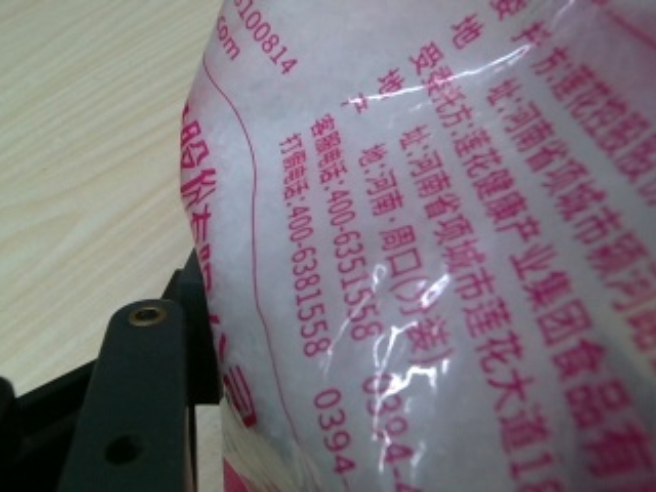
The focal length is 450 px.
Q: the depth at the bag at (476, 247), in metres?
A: 0.063 metres
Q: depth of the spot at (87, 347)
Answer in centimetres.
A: 13.8 centimetres
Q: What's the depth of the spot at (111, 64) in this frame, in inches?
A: 8.5 inches
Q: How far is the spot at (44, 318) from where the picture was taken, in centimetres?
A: 14.4 centimetres
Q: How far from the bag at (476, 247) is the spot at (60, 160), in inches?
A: 7.3 inches
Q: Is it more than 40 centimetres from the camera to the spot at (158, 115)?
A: No
